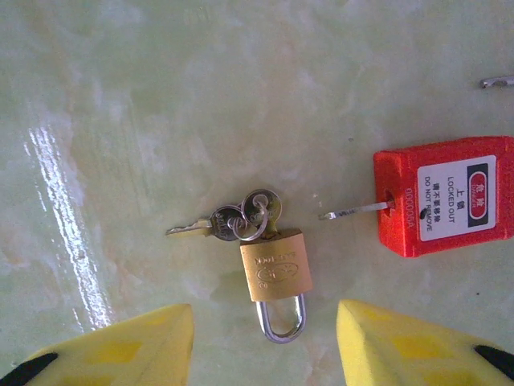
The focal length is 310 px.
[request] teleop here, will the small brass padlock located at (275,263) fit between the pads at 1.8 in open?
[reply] Yep
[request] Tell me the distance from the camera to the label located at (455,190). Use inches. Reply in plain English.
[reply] 4.4 in from the camera.
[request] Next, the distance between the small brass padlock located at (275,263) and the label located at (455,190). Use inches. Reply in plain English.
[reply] About 2.8 in, straight-line.
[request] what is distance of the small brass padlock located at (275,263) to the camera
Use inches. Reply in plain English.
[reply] About 4.7 in.
